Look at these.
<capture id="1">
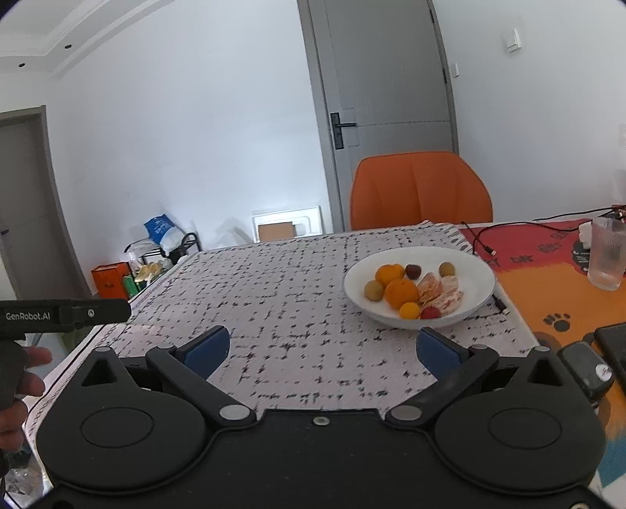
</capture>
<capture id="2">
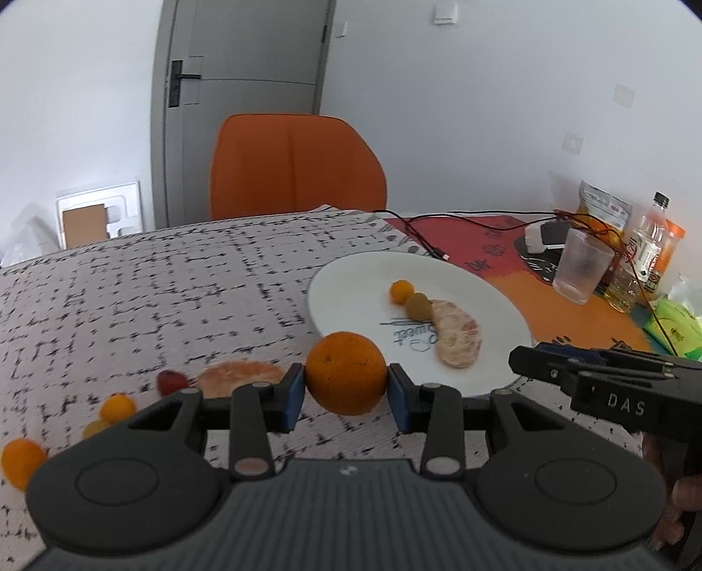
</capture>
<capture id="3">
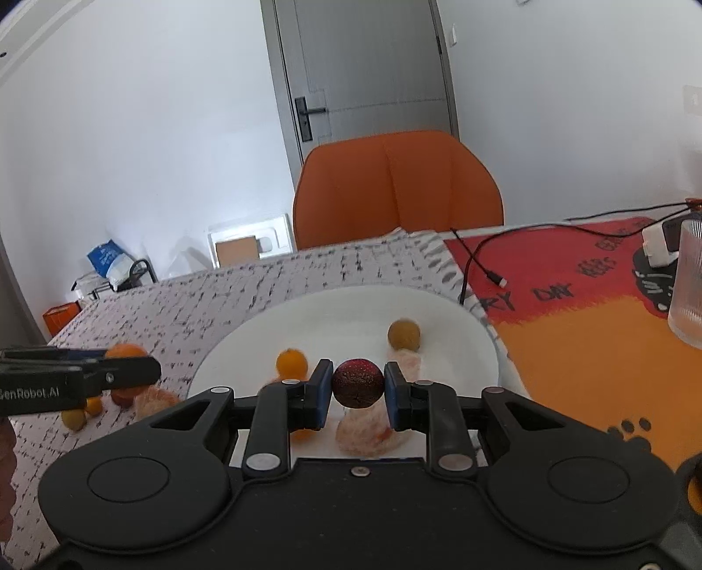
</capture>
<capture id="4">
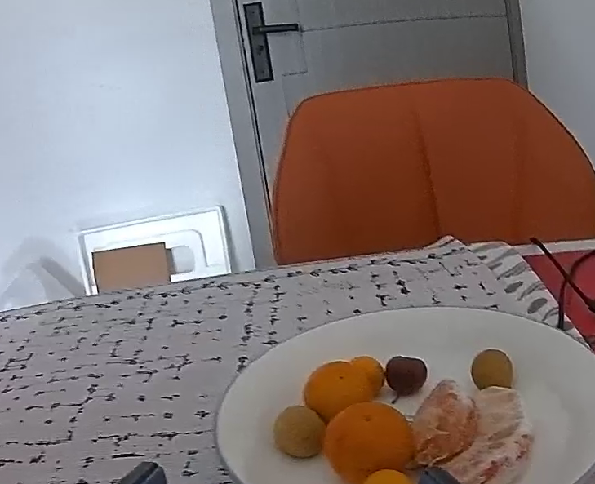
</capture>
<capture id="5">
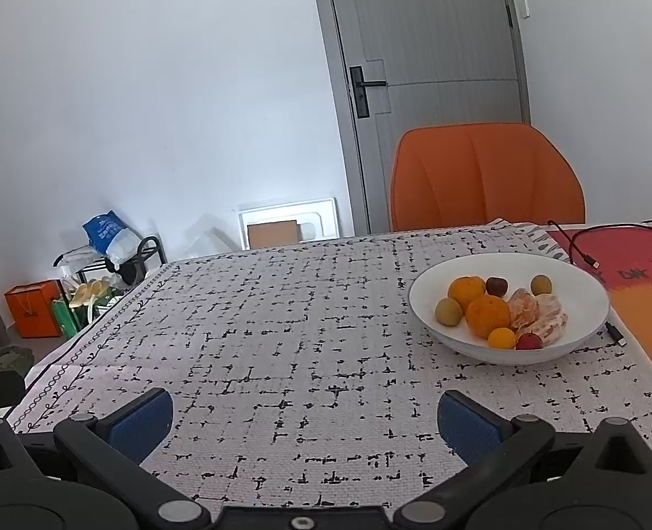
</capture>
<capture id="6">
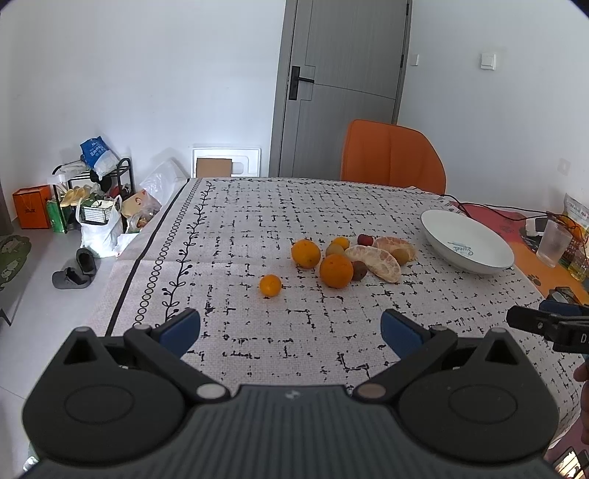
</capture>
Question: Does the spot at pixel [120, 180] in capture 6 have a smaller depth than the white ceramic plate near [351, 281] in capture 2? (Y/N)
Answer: N.

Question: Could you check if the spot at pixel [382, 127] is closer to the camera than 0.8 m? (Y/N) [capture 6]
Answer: N.

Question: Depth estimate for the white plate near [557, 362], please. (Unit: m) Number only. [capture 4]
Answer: 0.32

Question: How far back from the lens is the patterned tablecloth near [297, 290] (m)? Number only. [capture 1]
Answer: 0.47

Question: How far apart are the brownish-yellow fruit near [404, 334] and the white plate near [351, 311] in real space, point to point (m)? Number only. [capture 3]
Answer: 0.06

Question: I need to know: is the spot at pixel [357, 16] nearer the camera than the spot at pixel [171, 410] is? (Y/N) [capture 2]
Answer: N.

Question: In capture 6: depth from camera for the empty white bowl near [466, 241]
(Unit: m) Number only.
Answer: 0.48

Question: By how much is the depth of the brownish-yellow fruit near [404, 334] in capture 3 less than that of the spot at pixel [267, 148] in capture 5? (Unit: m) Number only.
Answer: 1.65

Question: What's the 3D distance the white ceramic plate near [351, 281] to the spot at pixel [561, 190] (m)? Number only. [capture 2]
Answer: 0.71

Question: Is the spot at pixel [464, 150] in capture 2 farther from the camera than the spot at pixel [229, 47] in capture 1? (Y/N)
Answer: N.

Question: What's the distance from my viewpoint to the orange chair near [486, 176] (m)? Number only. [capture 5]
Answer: 0.93

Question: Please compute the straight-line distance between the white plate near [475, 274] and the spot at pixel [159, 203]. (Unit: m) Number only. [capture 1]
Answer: 2.27

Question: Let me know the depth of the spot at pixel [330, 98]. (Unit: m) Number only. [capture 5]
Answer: 1.78

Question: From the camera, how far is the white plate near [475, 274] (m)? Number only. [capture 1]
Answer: 0.37

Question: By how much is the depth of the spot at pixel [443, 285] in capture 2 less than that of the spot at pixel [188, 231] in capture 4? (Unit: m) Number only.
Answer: 1.51

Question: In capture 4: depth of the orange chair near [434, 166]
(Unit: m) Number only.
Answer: 0.89

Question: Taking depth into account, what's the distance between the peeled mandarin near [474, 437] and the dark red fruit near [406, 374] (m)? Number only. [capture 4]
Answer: 0.08

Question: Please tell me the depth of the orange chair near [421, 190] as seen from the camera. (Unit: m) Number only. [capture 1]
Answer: 0.93

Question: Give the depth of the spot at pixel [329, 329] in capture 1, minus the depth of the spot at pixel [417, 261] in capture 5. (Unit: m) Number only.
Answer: -0.21

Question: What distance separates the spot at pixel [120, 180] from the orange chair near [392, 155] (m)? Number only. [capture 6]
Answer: 1.66

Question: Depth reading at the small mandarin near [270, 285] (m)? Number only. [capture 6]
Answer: 0.31

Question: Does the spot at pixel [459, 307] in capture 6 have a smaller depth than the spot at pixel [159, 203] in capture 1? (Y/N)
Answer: Y.

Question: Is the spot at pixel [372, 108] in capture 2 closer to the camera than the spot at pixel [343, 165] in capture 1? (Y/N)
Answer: Y.

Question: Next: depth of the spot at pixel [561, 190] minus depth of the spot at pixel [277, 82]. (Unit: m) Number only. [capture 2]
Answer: -0.72

